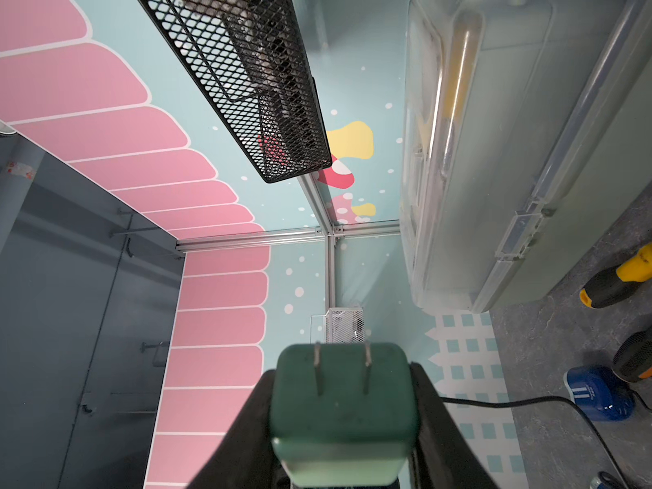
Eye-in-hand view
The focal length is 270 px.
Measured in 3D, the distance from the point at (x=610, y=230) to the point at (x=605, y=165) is one hundred fifteen millimetres.
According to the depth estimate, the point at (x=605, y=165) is two hundred thirty-four millimetres from the camera.
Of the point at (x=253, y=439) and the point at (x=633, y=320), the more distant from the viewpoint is the point at (x=633, y=320).
